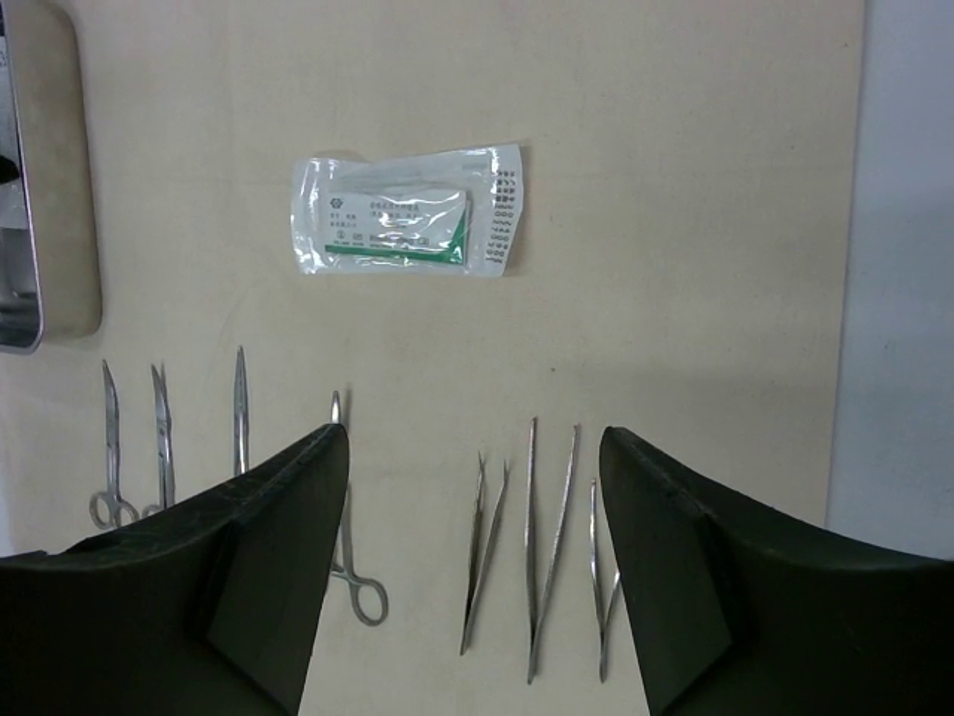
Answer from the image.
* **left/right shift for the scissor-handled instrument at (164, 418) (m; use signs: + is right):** -0.207
